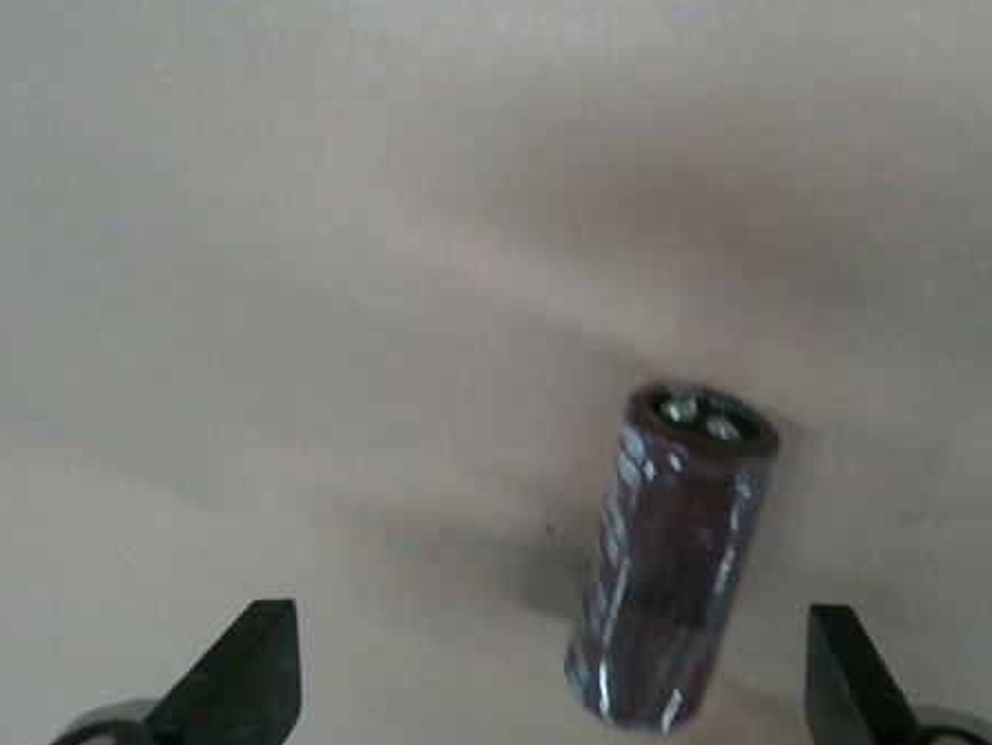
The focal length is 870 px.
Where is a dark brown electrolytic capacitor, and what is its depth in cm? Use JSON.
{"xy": [696, 449], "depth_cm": 15.2}
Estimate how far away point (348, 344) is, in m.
0.181
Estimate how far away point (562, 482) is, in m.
0.185
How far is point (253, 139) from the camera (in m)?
0.171
